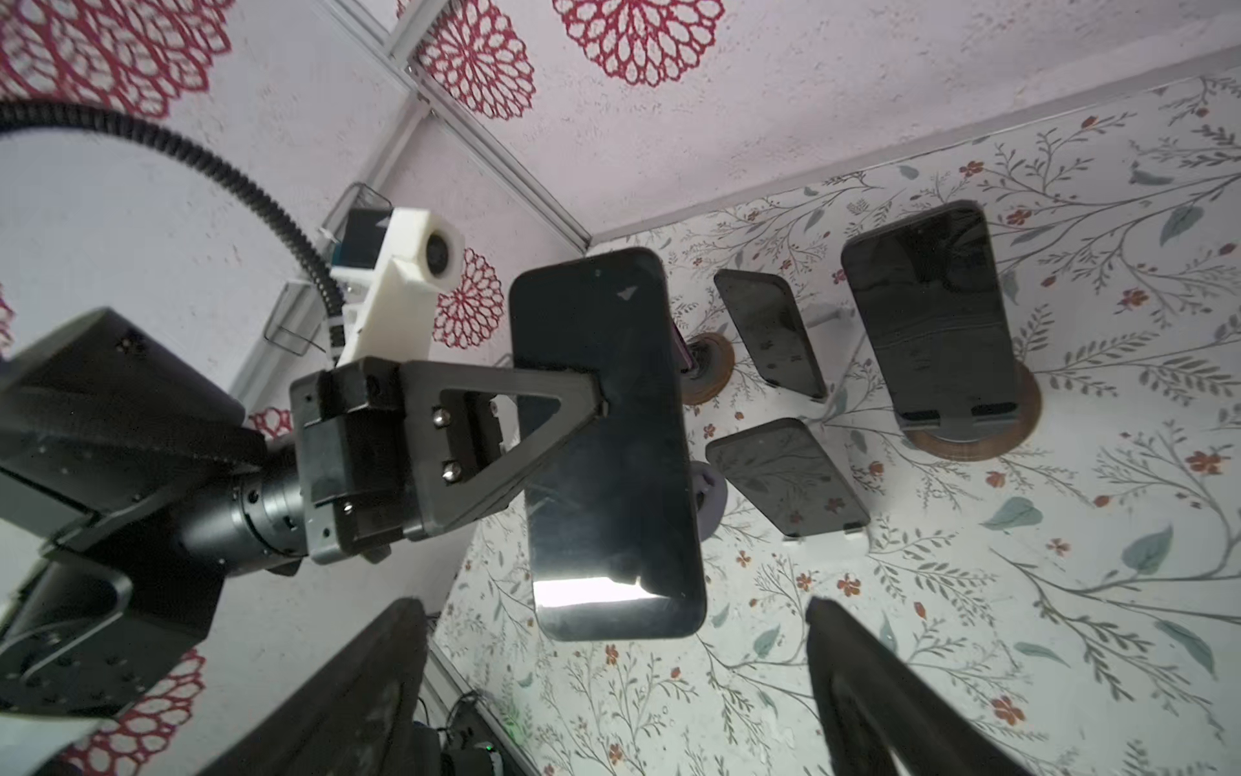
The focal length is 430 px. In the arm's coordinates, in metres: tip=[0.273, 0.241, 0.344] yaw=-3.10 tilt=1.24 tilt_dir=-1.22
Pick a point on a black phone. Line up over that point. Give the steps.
Black phone: pixel (773, 462)
Going straight down, the gripper lands at: (939, 693)
Error right in the picture ≈ -0.028 m
Error up in the picture ≈ 0.122 m
Picture right, in the arm's axes = (cos(yaw), sin(yaw)) = (cos(-3.10), sin(-3.10)) = (-0.999, -0.042)
Picture up, in the arm's axes = (-sin(yaw), cos(yaw)) = (0.042, -0.999)
Move = error right × picture right + error up × picture up = -0.028 × (-0.999, -0.042) + 0.122 × (0.042, -0.999) = (0.033, -0.121) m
Goal = tip + move = (0.273, 0.241) + (0.033, -0.121) = (0.306, 0.120) m
Length of the move = √(0.033² + (-0.121)²) = 0.125 m
Lined up before the move (within 0.02 m)? 0.125 ≥ 0.02, so no
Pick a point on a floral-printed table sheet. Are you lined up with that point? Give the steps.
Floral-printed table sheet: pixel (1044, 580)
Going straight down, the gripper lands at: (939, 693)
Error right in the picture ≈ 0.081 m
Error up in the picture ≈ 0.054 m
Picture right, in the arm's axes = (cos(yaw), sin(yaw)) = (cos(-3.10), sin(-3.10)) = (-0.999, -0.042)
Picture up, in the arm's axes = (-sin(yaw), cos(yaw)) = (0.042, -0.999)
Move = error right × picture right + error up × picture up = 0.081 × (-0.999, -0.042) + 0.054 × (0.042, -0.999) = (-0.079, -0.057) m
Goal = tip + move = (0.273, 0.241) + (-0.079, -0.057) = (0.194, 0.184) m
Length of the move = √((-0.079)² + (-0.057)²) = 0.097 m
Lined up (within 0.02 m)? 0.097 ≥ 0.02, so no
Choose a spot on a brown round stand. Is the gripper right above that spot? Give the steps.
Brown round stand: pixel (958, 451)
Going straight down, the gripper lands at: (939, 693)
Error right in the picture ≈ 0.072 m
Error up in the picture ≈ 0.142 m
Picture right, in the arm's axes = (cos(yaw), sin(yaw)) = (cos(-3.10), sin(-3.10)) = (-0.999, -0.042)
Picture up, in the arm's axes = (-sin(yaw), cos(yaw)) = (0.042, -0.999)
Move = error right × picture right + error up × picture up = 0.072 × (-0.999, -0.042) + 0.142 × (0.042, -0.999) = (-0.066, -0.145) m
Goal = tip + move = (0.273, 0.241) + (-0.066, -0.145) = (0.207, 0.096) m
Length of the move = √((-0.066)² + (-0.145)²) = 0.159 m
Lined up (within 0.02 m)? 0.159 ≥ 0.02, so no
